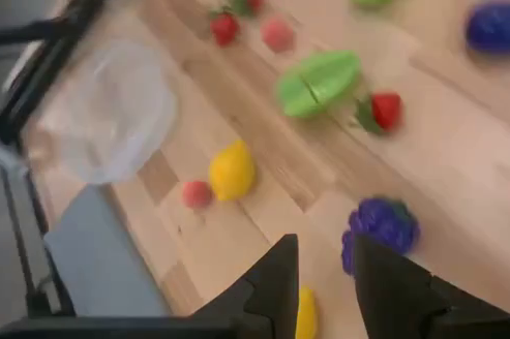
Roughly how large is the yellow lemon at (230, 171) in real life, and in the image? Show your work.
Physical size ≈ 4.6 cm
Edge pixels: (221, 151), (242, 196)
Size in the image = √((242 − 221)² + (196 − 151)²) = 50 px
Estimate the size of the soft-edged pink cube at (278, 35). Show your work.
Physical size ≈ 3.6 cm
Edge pixels: (265, 22), (290, 48)
Size in the image = √((290 − 265)² + (48 − 22)²) = 36 px
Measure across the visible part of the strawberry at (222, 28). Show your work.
Physical size ≈ 2.8 cm
Edge pixels: (213, 33), (236, 22)
Size in the image = √((236 − 213)² + (33 − 22)²) = 25 px
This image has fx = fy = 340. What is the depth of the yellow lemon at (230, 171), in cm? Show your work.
Depth = focal length × physical size / size in the image = 340 × 4.6 / 50 = 31.3 cm
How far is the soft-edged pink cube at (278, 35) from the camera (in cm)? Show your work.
Depth = focal length × physical size / size in the image = 340 × 3.6 / 36 = 34.0 cm
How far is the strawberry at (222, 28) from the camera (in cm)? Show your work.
Depth = focal length × physical size / size in the image = 340 × 2.8 / 25 = 38.1 cm
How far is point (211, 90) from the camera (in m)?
0.40
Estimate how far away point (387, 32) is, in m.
0.30
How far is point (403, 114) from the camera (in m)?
0.28
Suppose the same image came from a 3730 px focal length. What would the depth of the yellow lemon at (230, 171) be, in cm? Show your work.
Depth = focal length × physical size / size in the image = 3730 × 4.6 / 50 = 343.2 cm
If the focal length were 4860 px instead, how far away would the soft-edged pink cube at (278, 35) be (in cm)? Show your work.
Depth = focal length × physical size / size in the image = 4860 × 3.6 / 36 = 486.0 cm
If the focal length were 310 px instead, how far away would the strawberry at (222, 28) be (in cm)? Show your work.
Depth = focal length × physical size / size in the image = 310 × 2.8 / 25 = 34.7 cm
